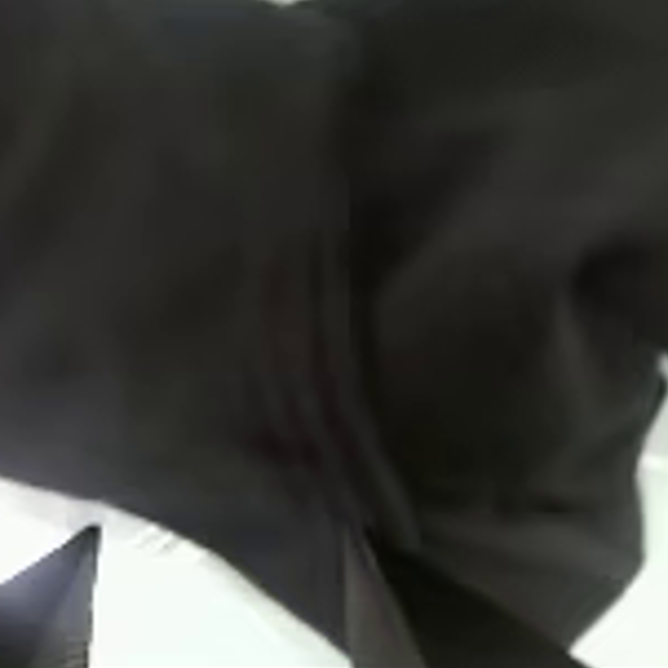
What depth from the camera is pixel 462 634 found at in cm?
14.5

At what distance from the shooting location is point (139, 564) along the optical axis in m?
0.248

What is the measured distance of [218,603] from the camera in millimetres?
242

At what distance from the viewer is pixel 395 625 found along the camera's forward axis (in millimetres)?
161

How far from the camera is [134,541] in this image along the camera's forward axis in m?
0.246

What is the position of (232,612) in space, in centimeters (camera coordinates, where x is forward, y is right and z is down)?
(24.1, -2.4, 6.7)

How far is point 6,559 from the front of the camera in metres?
0.264

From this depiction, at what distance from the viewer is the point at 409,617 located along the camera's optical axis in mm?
154

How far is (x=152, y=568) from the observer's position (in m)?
0.247

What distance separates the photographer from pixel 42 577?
0.521 ft
